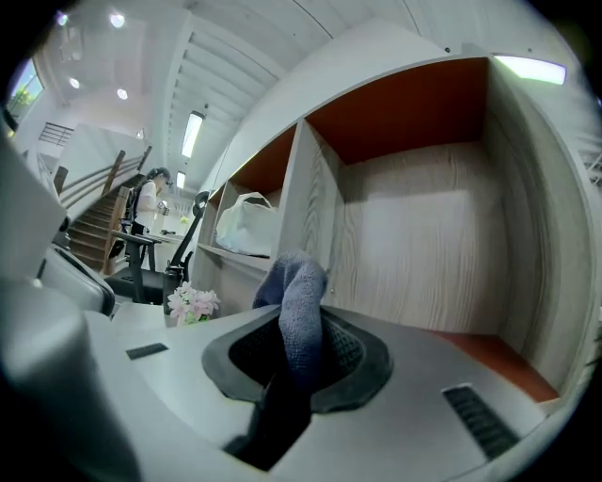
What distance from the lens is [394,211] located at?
18.8cm

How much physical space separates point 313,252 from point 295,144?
14.4 centimetres

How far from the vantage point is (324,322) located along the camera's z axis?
7.9 cm

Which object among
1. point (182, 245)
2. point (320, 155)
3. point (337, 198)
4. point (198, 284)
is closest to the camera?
point (320, 155)

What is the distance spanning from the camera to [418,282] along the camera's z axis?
148 millimetres

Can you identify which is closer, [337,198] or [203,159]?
[337,198]

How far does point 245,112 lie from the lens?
4.878 ft

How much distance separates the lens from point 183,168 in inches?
105.60

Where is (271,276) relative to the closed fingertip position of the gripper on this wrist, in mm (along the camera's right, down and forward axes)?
(-18, -20, 8)

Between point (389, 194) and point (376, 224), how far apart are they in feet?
0.17

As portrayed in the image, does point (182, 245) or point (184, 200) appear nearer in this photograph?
point (182, 245)

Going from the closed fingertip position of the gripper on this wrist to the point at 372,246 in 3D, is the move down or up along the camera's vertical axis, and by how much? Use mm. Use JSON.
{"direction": "up", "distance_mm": 39}

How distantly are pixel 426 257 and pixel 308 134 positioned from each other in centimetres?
23.2

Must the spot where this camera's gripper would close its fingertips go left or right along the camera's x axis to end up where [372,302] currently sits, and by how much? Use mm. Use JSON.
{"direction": "right", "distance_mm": 111}

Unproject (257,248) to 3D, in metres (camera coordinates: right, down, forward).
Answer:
(-0.067, 0.017, 0.211)

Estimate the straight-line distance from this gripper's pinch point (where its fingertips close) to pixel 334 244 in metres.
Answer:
0.14

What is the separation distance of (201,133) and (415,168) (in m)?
2.93

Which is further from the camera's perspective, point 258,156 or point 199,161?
point 199,161

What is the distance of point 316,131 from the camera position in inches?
7.47

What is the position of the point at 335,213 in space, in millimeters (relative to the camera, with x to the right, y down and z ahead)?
(55, -38, 226)

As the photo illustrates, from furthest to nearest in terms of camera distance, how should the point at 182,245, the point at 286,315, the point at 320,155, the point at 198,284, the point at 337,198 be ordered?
the point at 182,245 → the point at 198,284 → the point at 337,198 → the point at 320,155 → the point at 286,315

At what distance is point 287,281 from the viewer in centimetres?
10.5

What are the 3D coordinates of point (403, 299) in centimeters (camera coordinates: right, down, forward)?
(13.5, 8.3, 15.5)

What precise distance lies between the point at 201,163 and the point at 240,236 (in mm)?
3533

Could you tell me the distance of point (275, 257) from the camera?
5.58 inches

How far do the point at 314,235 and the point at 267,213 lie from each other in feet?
0.26

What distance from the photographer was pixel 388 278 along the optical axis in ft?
0.58
